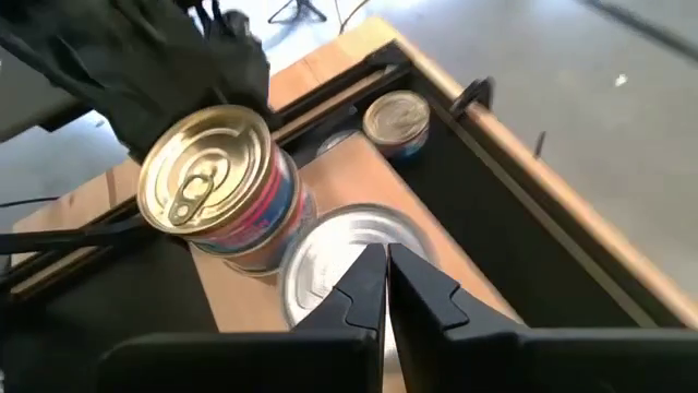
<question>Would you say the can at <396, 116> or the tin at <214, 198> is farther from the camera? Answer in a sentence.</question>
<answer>Of the can at <396, 116> and the tin at <214, 198>, the more distant from the viewpoint is the can.</answer>
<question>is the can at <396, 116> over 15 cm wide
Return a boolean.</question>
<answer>false</answer>
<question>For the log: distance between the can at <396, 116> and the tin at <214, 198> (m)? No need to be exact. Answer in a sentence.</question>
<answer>Going straight from the can at <396, 116> to the tin at <214, 198> covers 0.33 m.</answer>
